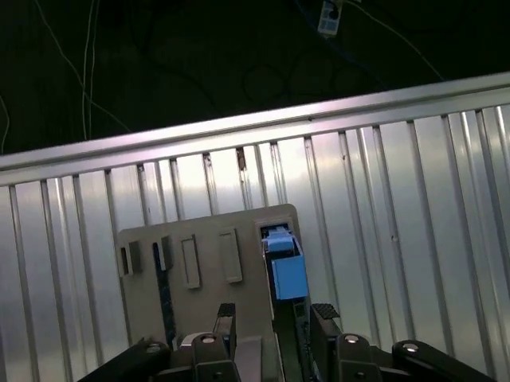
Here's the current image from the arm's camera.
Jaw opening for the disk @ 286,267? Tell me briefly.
About 0.9 inches.
